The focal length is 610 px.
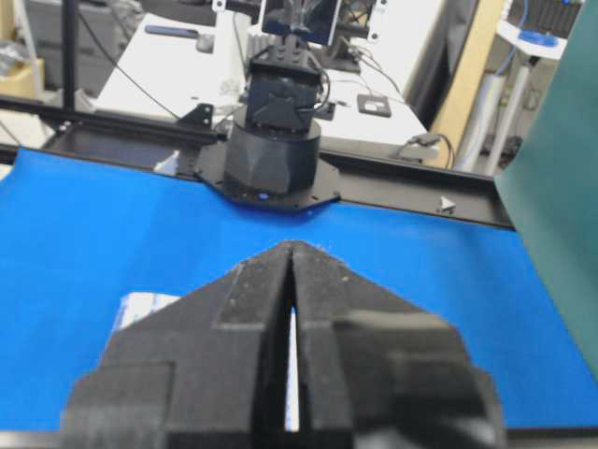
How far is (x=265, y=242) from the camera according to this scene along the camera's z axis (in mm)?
715

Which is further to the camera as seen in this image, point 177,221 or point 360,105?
point 360,105

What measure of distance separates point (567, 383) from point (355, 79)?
1.029 m

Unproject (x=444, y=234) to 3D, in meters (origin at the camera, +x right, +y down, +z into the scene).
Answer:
(0.201, 0.001, 0.817)

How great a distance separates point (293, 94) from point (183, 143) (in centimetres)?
29.3

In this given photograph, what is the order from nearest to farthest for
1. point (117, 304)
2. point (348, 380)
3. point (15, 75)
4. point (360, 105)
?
point (348, 380)
point (117, 304)
point (360, 105)
point (15, 75)

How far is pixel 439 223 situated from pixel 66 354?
1.738ft

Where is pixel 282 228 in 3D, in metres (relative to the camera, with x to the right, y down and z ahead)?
(-0.016, -0.006, 0.752)

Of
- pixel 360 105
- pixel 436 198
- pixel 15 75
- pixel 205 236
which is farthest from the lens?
pixel 15 75

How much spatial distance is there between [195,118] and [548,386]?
26.19 inches

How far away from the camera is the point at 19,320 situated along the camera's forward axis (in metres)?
0.527

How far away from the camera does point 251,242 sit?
27.95 inches

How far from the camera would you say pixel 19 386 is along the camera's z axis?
0.463 meters

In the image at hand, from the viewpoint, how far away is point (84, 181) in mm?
760

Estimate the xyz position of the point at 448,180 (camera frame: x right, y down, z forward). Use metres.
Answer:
(0.248, -0.086, 0.980)

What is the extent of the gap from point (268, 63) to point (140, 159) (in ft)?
0.924

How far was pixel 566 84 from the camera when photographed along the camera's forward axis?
0.659 metres

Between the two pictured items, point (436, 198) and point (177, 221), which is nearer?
point (177, 221)

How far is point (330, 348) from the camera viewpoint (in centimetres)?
7.7

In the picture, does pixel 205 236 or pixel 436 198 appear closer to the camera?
pixel 205 236

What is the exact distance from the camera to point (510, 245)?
2.695 feet

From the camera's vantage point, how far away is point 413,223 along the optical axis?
828mm

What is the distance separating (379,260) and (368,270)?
0.034 m
